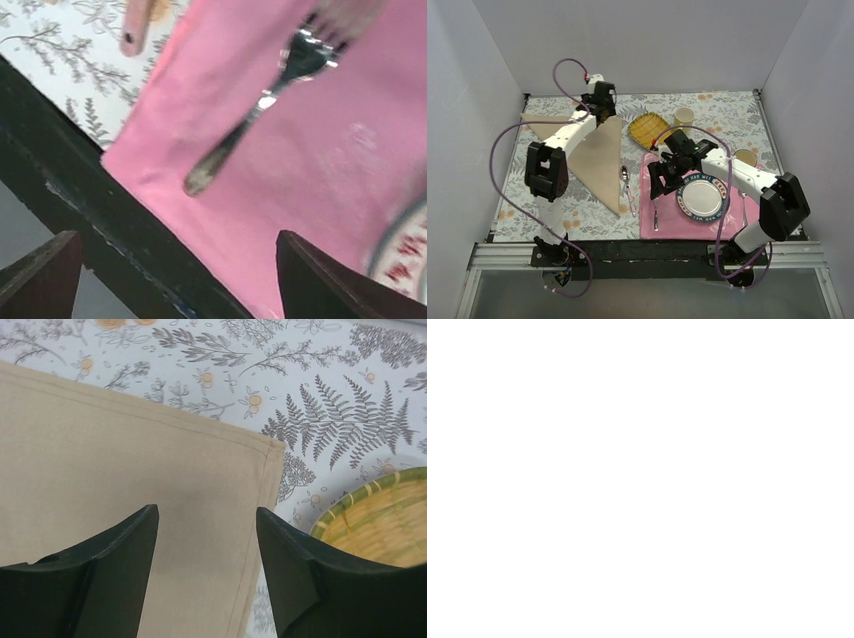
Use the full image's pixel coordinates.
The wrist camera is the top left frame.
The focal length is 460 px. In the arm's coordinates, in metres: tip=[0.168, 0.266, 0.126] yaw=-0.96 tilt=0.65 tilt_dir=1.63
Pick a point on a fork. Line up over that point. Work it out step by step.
Fork: pixel (286, 81)
Spot straight below the gripper: (300, 124)
Gap right in the picture ≈ -0.010 m
Gap up in the picture ≈ 0.020 m
Picture right, in the arm's axes = (cos(yaw), sin(yaw)) = (cos(-0.96), sin(-0.96)) = (0.574, -0.819)
Picture up, in the arm's axes = (-sin(yaw), cos(yaw)) = (0.819, 0.574)
Move = gap right × picture right + gap up × picture up = -0.010 × (0.574, -0.819) + 0.020 × (0.819, 0.574) = (0.011, 0.020) m
Goal = tip + move = (0.168, 0.266) + (0.011, 0.020) = (0.179, 0.286) m
Length of the move = √(0.011² + 0.020²) = 0.023 m
Lined up before the move (within 0.02 m)? 0.023 ≥ 0.02, so no
